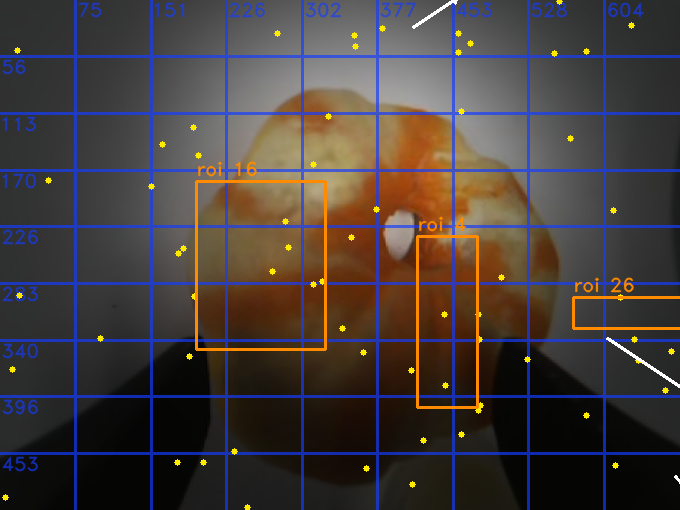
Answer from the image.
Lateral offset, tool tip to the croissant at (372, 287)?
0.4 centimeters to the right.

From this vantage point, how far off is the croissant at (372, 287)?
11.2 centimeters.

